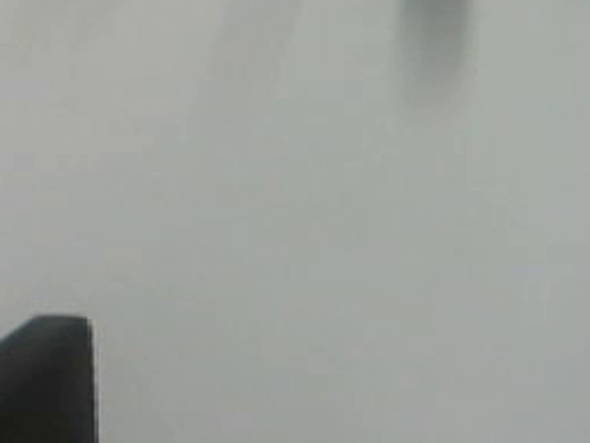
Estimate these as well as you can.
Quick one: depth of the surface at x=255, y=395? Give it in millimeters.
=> ~416 mm
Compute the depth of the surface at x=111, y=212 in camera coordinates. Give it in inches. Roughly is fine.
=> ~19 in
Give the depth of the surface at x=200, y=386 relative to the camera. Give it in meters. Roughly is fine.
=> ~0.42 m
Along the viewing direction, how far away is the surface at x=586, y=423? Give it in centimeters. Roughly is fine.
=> ~40 cm
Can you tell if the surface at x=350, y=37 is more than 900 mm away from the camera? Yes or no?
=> No
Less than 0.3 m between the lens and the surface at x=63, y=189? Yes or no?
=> No
